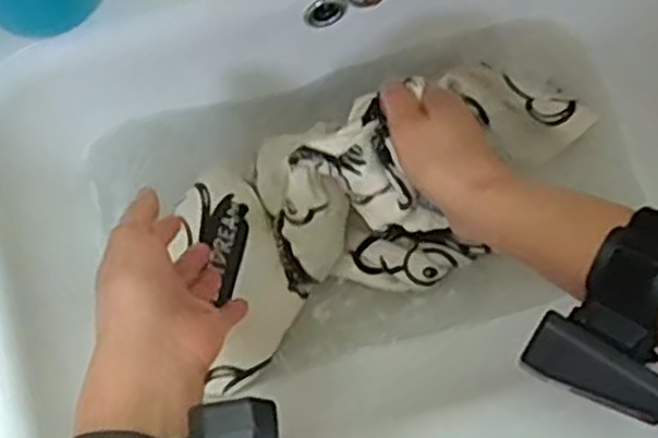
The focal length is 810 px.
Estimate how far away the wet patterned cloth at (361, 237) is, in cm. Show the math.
Edge pixels: (217, 303), (588, 107)
Physical size ≈ 28.3 cm
Size in pixels = √((588 - 217)² + (303 - 107)²) = 420 px
Distance = focal length · physical size / size in pixels = 810 · 28.3 / 420 = 54.6 cm
